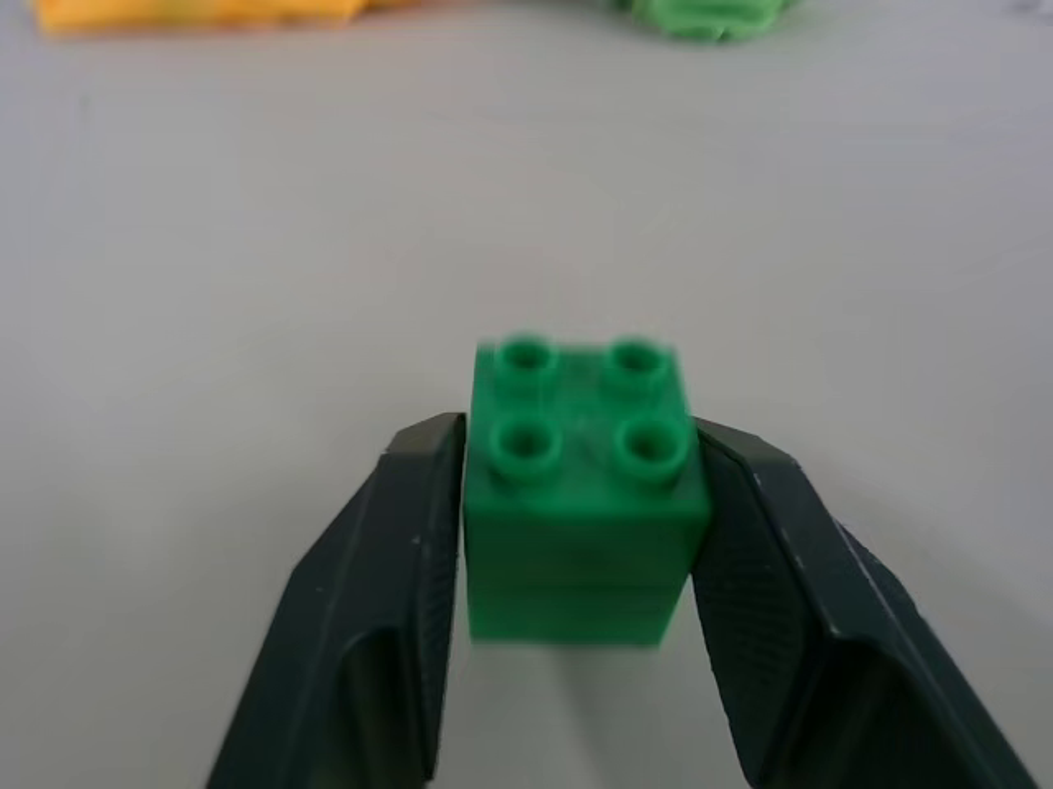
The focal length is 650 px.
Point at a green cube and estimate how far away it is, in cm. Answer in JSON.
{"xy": [578, 490], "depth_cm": 8.2}
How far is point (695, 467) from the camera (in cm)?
8.5
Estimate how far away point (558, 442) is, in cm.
8.1
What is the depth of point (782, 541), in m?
0.065
